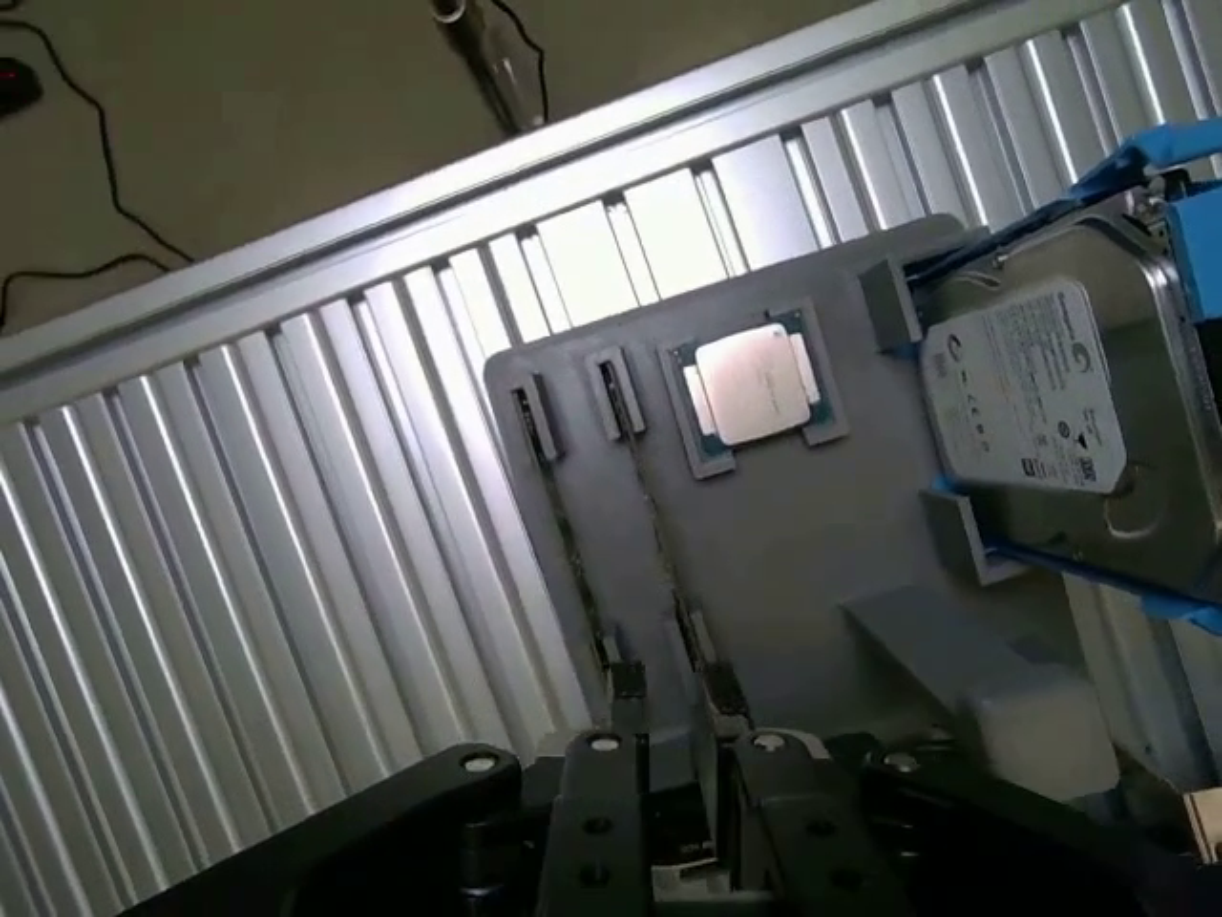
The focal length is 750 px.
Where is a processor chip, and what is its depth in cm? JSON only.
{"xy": [755, 383], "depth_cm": 29.8}
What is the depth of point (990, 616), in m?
0.313
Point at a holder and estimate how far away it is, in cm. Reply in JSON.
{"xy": [802, 554], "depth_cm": 31.4}
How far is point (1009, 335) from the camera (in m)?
0.225
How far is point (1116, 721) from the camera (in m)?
0.321
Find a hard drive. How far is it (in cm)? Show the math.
Position in the image: (1072, 409)
Endpoints: (1023, 238), (1123, 579)
Size in pixels = √((1123 − 1023)² + (579 − 238)²) = 355 px
Real size ≈ 9.9 cm
Distance from the camera = focal length × real size / size in pixels = 750 × 9.9 / 355 = 20.9 cm
